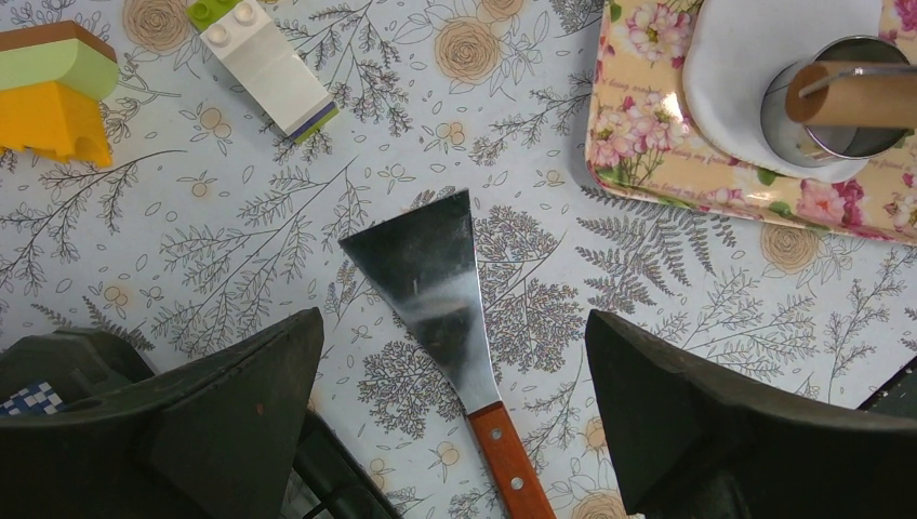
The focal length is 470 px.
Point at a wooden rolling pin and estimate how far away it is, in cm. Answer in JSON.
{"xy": [871, 100], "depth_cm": 22.3}
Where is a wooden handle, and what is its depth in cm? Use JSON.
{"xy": [527, 486], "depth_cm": 26.8}
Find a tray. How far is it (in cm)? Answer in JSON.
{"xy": [654, 162], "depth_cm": 28.7}
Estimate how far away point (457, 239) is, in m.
0.281
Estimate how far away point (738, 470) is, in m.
0.069
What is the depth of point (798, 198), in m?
0.293
